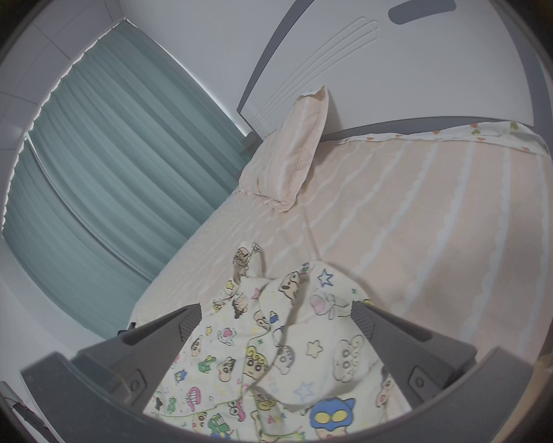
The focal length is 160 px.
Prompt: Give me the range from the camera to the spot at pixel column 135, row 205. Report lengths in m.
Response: Around 1.165 m.

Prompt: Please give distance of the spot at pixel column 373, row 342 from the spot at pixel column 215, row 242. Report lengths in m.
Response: Around 0.669 m.

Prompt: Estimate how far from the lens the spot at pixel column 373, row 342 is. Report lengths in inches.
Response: Around 2.5 in.

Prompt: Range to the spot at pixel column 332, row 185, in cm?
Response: Around 38.9 cm.

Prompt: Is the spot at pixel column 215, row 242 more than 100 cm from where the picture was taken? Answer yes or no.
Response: No.

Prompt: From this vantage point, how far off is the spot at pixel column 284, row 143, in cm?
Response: Around 49.5 cm.

